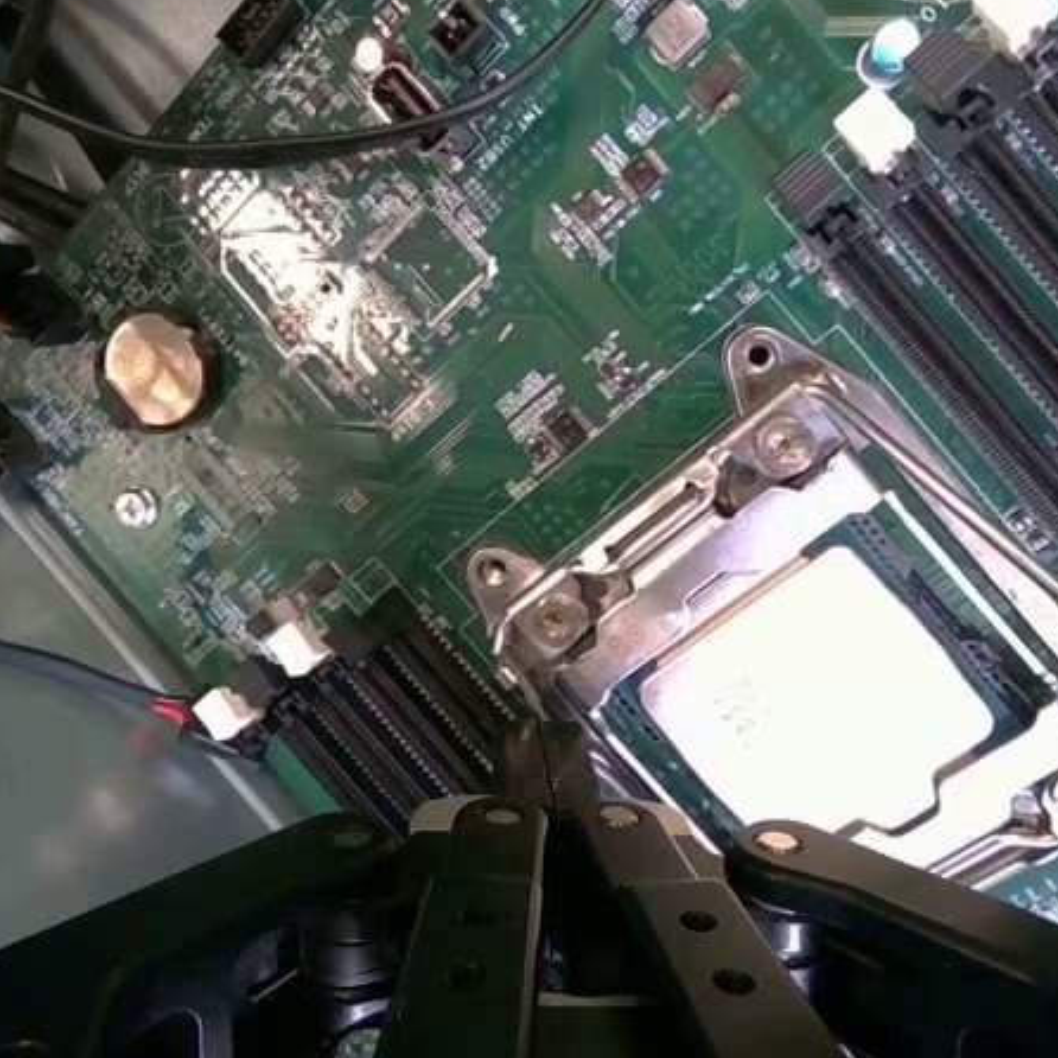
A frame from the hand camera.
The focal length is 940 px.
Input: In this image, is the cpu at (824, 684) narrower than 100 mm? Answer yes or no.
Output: yes
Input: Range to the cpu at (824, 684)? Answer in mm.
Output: 146 mm
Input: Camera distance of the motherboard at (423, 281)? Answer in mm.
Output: 156 mm
